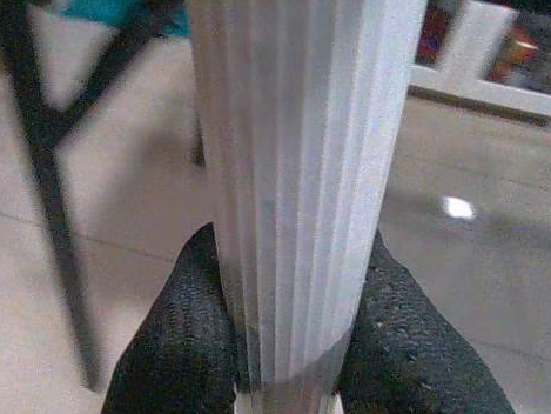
### What's the camera depth reading for the point at (33,124)? Report lengths in centimeters. Number only.
43.2

### Not the pixel distance, the real one: how far is the point at (387,382) from the point at (74,378)? Report lengths in centimeters. Number only.
83.3

### Report the depth value at the long white ribbed handle near (303,166). Report lengths in centimeters. Number only. Answer absent if you can't see it.
5.3

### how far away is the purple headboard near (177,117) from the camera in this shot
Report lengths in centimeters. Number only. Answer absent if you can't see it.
absent

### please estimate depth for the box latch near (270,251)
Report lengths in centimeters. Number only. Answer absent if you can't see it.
absent

